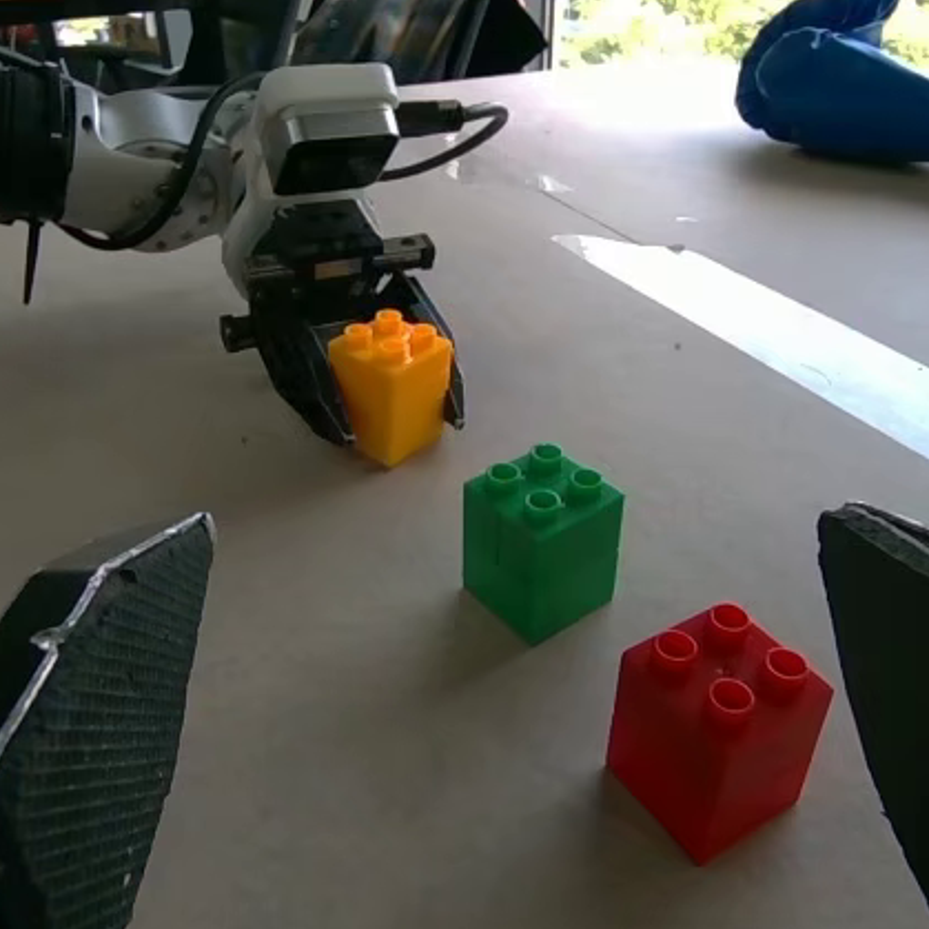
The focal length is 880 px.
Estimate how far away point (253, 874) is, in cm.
17.8
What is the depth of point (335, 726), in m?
0.210
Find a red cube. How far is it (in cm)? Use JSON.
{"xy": [717, 717], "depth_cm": 16.4}
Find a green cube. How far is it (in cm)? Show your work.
Location: (539, 513)
Opposite edges: (464, 543), (617, 543)
Span in pixels = 617 - 464 = 153 px
True span ≈ 4.1 cm
Depth = focal length * true span / span in pixels = 880 * 4.1 / 153 = 23.6 cm
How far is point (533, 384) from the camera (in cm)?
34.3
